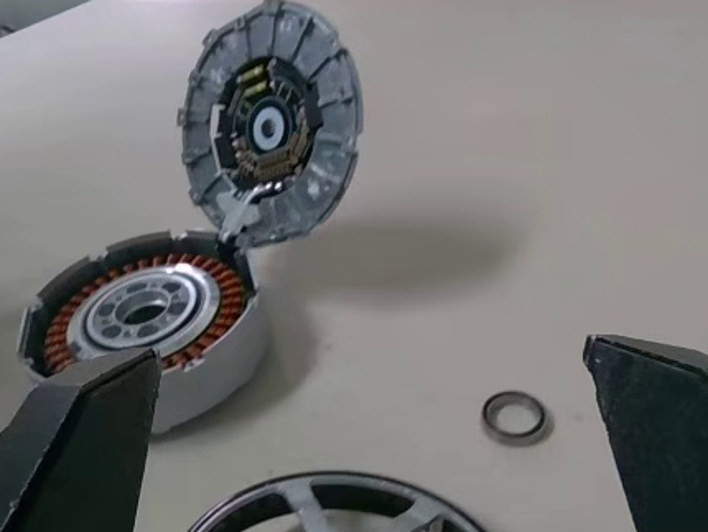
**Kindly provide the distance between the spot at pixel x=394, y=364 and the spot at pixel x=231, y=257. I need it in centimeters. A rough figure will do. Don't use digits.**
Eight centimetres.

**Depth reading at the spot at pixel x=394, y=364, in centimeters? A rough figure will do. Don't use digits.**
Twenty-three centimetres.

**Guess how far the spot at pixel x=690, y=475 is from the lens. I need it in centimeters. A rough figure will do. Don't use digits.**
Eight centimetres.

